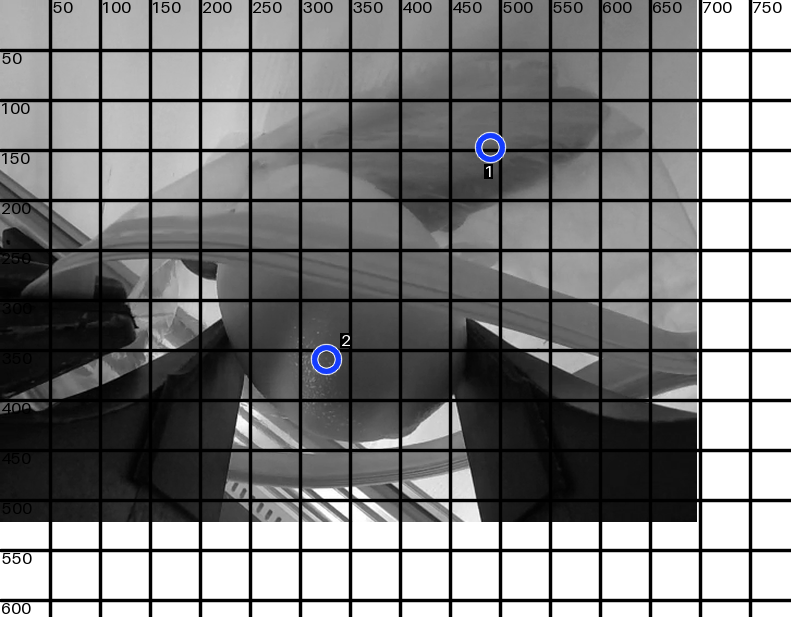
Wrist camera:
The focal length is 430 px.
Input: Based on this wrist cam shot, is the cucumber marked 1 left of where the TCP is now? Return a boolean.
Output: false
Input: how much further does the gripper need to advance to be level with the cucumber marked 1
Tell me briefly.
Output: The cucumber marked 1 lies ahead of the gripper tips, along the gripper axis, by 0.115m.
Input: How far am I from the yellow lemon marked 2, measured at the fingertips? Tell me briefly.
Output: The gap between the jaw tips and the yellow lemon marked 2 is about 0.044m.
